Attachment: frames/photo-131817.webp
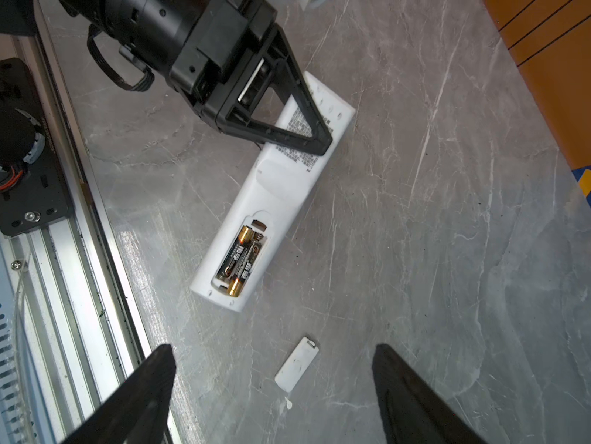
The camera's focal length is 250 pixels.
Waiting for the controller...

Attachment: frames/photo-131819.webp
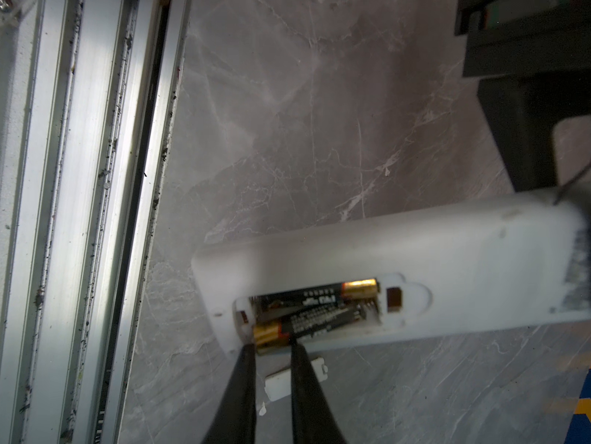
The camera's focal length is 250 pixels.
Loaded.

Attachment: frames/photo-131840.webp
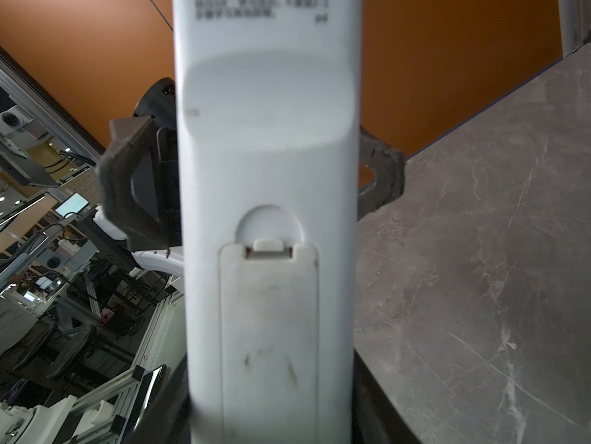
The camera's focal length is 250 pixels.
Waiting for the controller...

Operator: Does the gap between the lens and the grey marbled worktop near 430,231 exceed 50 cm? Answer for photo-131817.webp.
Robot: No
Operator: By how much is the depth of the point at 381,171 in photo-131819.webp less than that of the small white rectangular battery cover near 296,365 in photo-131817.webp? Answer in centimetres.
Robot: 5.7 cm
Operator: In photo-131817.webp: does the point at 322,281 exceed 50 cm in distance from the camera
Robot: No
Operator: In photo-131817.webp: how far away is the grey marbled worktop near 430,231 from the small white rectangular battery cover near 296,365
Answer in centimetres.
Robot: 25.9 cm
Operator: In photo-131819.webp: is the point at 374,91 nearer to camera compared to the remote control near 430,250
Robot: No
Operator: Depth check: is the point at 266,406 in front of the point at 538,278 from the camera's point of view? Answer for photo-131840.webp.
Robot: Yes
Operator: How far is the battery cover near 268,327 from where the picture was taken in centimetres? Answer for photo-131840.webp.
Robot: 6.6 cm
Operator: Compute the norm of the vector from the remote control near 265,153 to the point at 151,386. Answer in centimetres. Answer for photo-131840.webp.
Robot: 69.5 cm
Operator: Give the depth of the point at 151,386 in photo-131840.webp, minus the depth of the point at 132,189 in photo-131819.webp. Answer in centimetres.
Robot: 37.8 cm
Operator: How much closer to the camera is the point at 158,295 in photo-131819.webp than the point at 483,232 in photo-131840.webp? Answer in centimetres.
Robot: 19.3 cm
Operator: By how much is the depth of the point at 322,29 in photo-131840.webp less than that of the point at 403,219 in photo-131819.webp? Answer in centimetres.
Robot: 2.8 cm
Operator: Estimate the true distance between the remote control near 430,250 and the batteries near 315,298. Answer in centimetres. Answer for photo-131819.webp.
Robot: 4.1 cm
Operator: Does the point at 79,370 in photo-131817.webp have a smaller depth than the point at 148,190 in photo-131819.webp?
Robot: No
